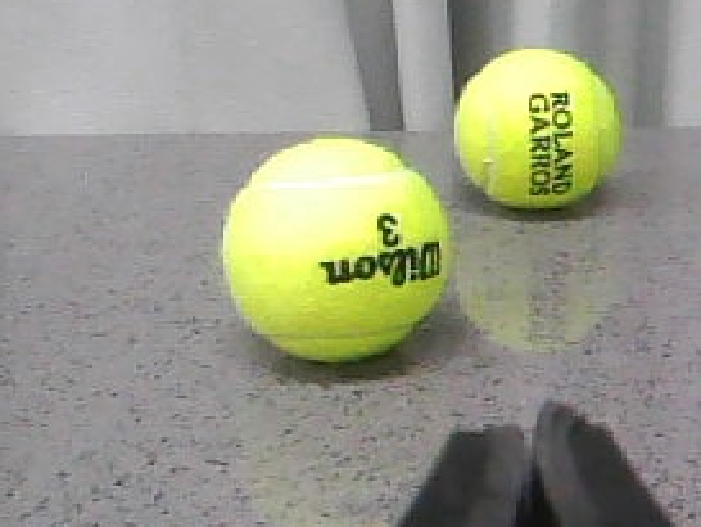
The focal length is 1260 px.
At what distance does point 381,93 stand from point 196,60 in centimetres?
9.5

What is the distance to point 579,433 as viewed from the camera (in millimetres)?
115

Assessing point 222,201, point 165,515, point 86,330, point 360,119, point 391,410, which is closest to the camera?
point 165,515

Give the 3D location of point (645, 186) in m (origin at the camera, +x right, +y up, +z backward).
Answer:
(0.131, 0.034, -0.549)

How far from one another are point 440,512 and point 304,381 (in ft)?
0.927

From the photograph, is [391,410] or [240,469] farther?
[391,410]

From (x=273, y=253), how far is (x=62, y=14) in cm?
33.7

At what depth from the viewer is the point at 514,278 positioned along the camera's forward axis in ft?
1.493

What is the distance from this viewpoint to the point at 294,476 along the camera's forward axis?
333mm

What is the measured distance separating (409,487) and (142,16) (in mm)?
388

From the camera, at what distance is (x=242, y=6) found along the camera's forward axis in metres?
0.638

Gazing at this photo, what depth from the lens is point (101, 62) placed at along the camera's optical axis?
657 mm

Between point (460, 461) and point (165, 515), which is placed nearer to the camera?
point (460, 461)

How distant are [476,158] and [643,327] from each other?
12.7 centimetres

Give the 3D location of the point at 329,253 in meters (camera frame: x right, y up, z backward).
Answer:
(-0.006, 0.003, -0.356)

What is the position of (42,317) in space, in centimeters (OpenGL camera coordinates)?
(-10.2, -1.8, -44.5)

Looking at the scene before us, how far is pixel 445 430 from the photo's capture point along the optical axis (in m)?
0.350

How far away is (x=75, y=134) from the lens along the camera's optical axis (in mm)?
673

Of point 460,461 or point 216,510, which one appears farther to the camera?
point 216,510

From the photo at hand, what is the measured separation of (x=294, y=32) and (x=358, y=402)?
1.035ft

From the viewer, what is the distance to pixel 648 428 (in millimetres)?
342

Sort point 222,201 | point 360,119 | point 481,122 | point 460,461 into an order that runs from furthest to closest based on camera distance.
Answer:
point 360,119, point 222,201, point 481,122, point 460,461

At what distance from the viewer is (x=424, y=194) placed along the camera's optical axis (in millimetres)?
380
